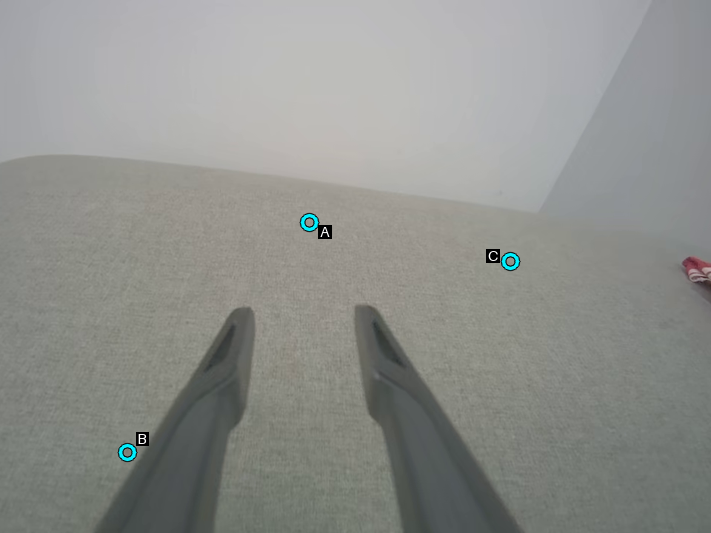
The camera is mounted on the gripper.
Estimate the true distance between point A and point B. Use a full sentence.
Taking depth into account, point A and point B are 251 mm apart.
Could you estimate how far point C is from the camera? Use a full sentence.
From the viewpoint of this photo, point C is 381 mm away.
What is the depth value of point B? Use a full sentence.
The z-distance from the camera to point B is 171 mm.
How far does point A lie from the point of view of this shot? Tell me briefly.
The camera depth at point A is 368 mm.
